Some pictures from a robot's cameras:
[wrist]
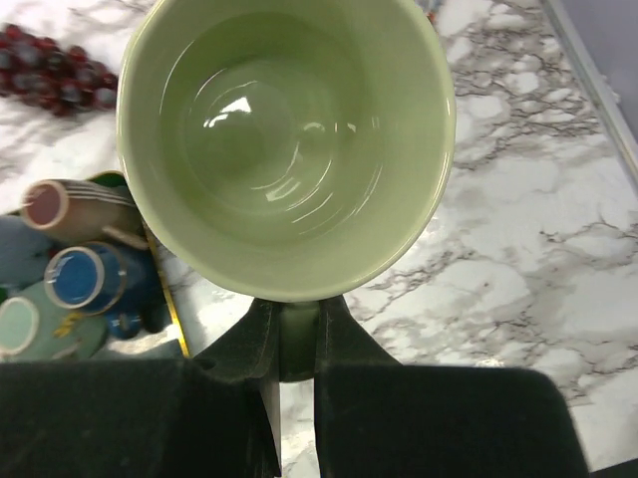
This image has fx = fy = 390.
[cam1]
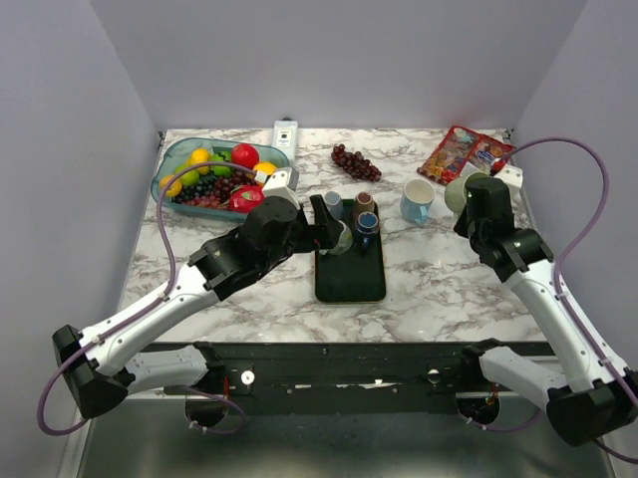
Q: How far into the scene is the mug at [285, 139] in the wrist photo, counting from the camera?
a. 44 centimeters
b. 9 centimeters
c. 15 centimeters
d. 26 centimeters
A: c. 15 centimeters
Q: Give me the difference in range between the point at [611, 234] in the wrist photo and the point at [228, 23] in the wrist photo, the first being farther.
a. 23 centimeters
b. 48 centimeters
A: a. 23 centimeters
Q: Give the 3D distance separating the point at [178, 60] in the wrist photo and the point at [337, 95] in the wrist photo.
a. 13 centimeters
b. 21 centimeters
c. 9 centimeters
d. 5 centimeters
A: d. 5 centimeters
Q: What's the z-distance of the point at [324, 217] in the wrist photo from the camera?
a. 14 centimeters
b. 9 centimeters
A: a. 14 centimeters
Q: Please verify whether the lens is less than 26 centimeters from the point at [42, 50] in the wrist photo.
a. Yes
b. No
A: b. No
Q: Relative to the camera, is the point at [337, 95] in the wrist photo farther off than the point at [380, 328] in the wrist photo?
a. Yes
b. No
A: b. No
